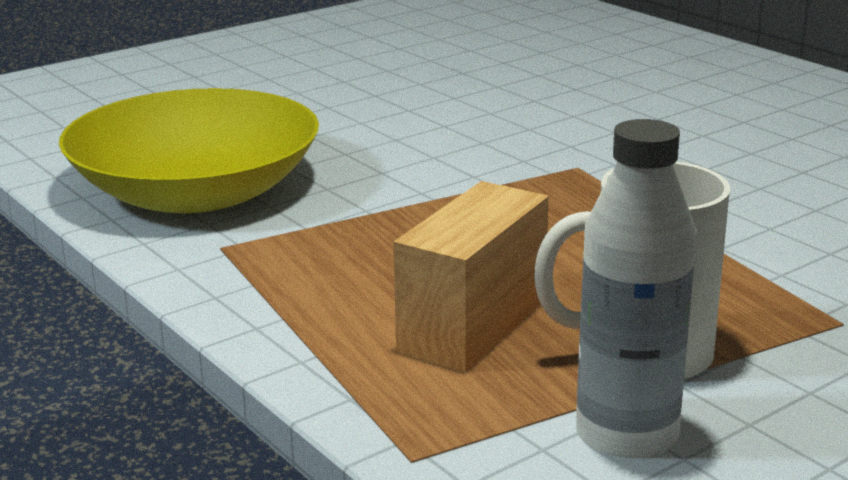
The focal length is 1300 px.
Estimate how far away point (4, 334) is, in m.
2.406
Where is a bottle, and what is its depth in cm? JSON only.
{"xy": [636, 298], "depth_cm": 60.6}
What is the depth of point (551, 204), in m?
0.922
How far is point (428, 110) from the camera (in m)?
1.106
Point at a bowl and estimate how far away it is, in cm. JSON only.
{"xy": [190, 147], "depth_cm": 100.5}
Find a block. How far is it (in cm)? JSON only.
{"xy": [468, 274], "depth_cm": 69.4}
